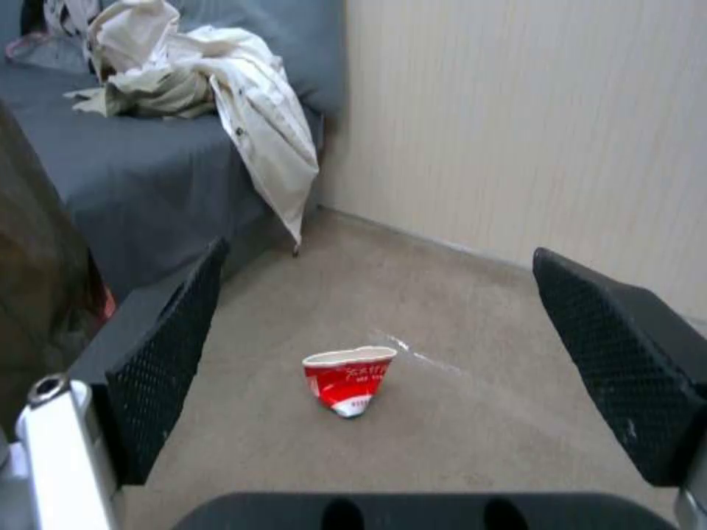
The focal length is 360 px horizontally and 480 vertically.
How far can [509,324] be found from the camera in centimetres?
83.2

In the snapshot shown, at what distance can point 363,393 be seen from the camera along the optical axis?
618 millimetres

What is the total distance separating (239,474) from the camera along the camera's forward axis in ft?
1.750

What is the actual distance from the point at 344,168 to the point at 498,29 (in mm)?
531

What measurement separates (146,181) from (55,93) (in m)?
0.607

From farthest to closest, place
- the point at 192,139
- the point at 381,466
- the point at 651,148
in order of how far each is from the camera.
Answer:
the point at 651,148, the point at 192,139, the point at 381,466

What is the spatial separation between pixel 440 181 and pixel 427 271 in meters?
0.212

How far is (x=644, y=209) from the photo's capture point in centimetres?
85.1

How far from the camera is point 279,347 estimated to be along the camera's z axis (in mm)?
739

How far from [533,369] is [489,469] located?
242mm

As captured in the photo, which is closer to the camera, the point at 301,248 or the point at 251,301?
the point at 251,301

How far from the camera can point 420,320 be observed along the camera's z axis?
2.724 ft

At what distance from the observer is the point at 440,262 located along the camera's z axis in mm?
1028

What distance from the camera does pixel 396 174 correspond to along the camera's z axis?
1106 mm

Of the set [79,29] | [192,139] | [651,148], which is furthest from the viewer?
[79,29]

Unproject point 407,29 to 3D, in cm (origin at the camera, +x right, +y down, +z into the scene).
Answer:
(14.0, -48.1, 96.8)

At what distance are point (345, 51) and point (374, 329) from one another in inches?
24.67

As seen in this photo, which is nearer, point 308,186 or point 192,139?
point 192,139

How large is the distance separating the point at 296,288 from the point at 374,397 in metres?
0.334

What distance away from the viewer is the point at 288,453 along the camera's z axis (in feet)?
1.840

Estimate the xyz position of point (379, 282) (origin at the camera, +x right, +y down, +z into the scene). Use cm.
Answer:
(6.2, 2.9, 94.0)

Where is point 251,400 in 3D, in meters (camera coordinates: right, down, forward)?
(-0.183, 0.176, 0.635)

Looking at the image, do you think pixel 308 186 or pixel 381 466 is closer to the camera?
pixel 381 466
